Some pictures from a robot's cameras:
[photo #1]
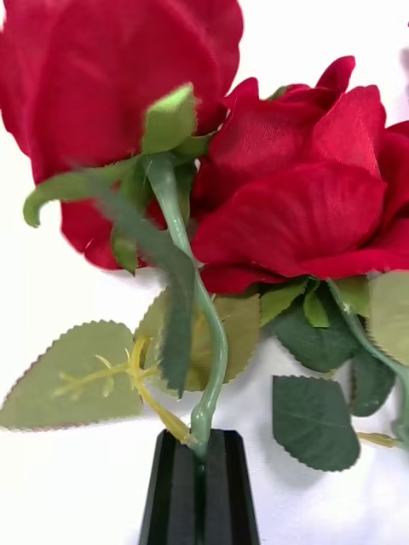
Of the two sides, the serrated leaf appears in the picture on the right.
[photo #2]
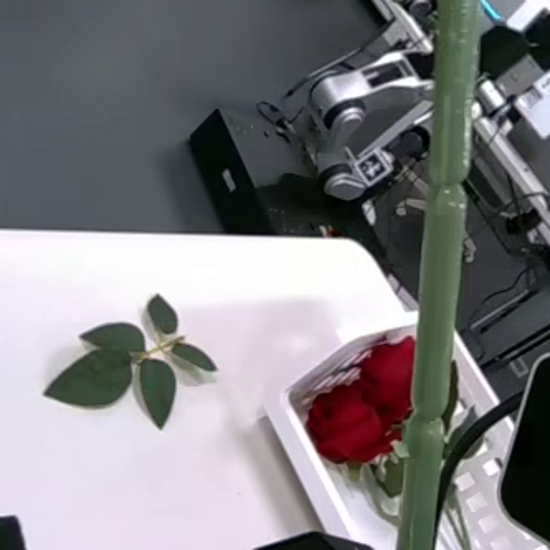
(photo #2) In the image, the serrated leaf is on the left.
